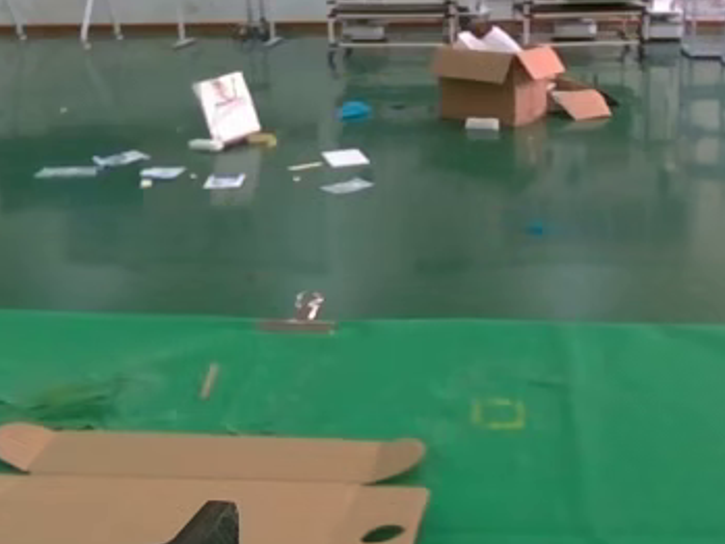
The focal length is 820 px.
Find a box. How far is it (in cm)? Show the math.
Position in the image: (482, 84)
Opposite edges: (439, 86), (549, 86)
Span in pixels = 549 − 439 = 110 px
True span ≈ 59.2 cm
Distance = focal length × true span / span in pixels = 820 × 59.2 / 110 = 441.3 cm
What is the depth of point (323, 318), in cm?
77.1
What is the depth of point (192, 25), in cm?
694.0
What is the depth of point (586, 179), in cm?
376.7
